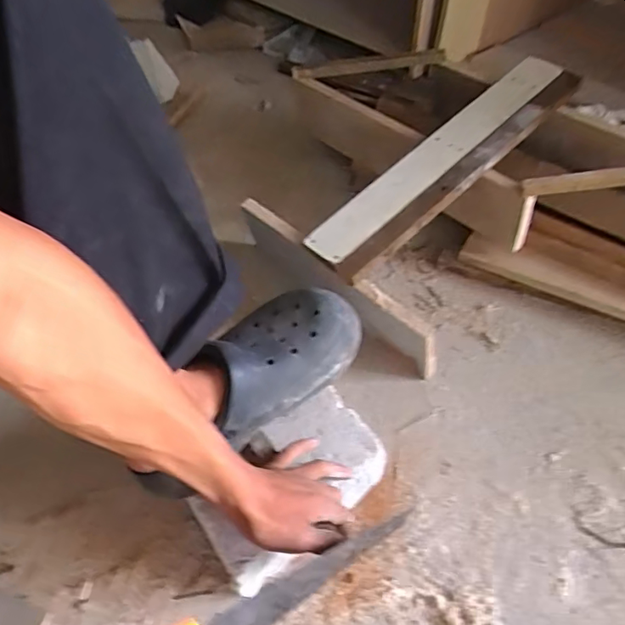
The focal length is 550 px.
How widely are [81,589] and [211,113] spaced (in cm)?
104.0

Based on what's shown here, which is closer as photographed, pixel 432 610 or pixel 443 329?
pixel 432 610

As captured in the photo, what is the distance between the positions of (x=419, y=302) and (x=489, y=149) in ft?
0.82

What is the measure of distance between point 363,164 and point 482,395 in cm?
50.9

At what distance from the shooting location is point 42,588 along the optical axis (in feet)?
1.87

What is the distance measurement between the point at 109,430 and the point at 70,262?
0.11 metres

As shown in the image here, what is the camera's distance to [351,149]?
3.385 feet

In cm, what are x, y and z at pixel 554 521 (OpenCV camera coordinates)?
(27.4, 23.6, 61.9)

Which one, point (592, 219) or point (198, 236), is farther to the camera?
point (592, 219)

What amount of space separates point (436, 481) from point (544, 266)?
41.0 centimetres

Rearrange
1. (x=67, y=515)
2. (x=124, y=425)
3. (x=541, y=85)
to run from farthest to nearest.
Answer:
1. (x=541, y=85)
2. (x=67, y=515)
3. (x=124, y=425)

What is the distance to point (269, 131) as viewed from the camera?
117.5 centimetres

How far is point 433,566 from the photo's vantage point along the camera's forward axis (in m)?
0.58

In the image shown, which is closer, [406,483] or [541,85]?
[406,483]

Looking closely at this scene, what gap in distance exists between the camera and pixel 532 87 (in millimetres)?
914

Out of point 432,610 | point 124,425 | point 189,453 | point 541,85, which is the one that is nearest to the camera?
point 124,425

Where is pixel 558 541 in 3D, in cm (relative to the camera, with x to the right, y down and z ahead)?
(27.1, 25.2, 60.3)

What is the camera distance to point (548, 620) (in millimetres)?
550

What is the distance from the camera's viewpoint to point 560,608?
558mm

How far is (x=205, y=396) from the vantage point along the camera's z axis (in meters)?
0.50

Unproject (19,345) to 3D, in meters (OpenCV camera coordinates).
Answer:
(-0.151, 0.017, 0.283)

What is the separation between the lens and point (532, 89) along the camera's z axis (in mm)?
915

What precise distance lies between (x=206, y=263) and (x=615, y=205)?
662 mm
